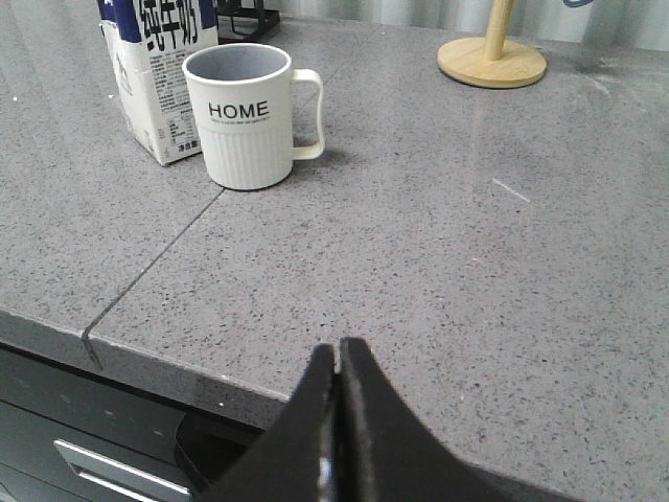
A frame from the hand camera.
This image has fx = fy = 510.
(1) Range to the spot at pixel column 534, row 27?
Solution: about 76.0 centimetres
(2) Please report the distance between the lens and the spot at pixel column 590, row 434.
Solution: about 26.2 centimetres
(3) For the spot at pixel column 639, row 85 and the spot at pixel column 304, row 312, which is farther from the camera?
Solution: the spot at pixel column 639, row 85
